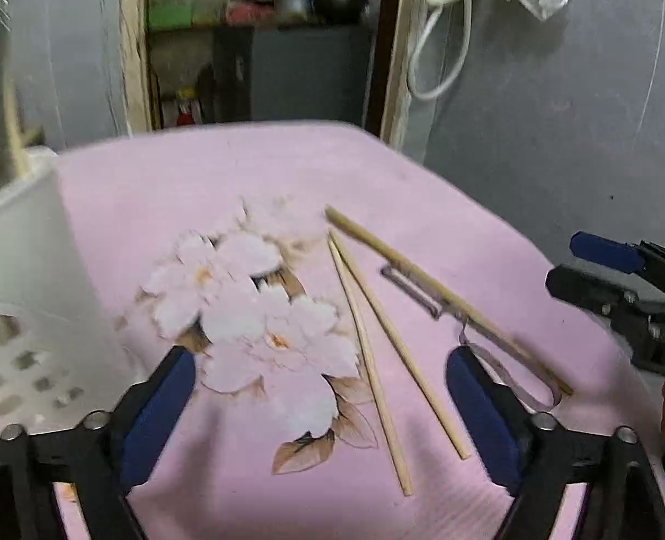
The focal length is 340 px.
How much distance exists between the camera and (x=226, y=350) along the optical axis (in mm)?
174

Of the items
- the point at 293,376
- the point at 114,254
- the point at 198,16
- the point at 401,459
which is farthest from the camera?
the point at 198,16

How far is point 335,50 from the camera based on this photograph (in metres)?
1.046

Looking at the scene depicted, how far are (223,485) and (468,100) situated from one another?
3.205 feet

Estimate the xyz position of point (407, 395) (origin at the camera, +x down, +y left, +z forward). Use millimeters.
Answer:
(67, -40, 169)

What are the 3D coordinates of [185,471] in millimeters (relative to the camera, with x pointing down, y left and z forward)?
(91, 65, 122)

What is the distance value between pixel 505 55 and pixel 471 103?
0.182m

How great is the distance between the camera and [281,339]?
18.5cm

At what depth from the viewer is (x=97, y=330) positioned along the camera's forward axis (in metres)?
0.105

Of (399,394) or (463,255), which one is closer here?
(399,394)

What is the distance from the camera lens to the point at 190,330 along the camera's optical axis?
18.0cm

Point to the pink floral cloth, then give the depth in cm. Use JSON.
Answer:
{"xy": [261, 518], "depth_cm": 11.2}

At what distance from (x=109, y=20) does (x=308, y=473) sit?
77.8 centimetres

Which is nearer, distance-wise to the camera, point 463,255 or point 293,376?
point 293,376

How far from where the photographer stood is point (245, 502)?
11.6 centimetres

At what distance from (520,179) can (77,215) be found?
0.878m

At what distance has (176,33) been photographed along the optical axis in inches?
54.19

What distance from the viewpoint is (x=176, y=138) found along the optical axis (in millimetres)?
367
